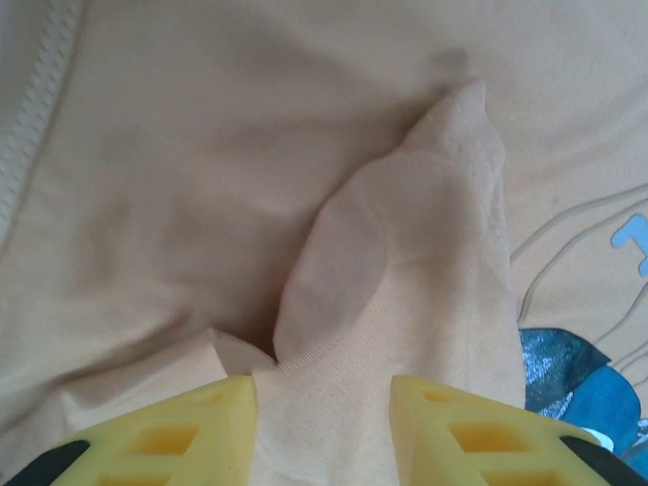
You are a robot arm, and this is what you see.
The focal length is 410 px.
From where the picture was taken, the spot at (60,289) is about 101 mm away.
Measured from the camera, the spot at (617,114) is 119 mm away.
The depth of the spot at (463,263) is 121 mm.
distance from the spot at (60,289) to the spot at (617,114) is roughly 161 mm
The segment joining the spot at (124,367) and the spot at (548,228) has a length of 135 mm.
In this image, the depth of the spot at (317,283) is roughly 114 mm.
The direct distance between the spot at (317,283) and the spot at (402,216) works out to 30 mm.
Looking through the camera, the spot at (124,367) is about 112 mm away.
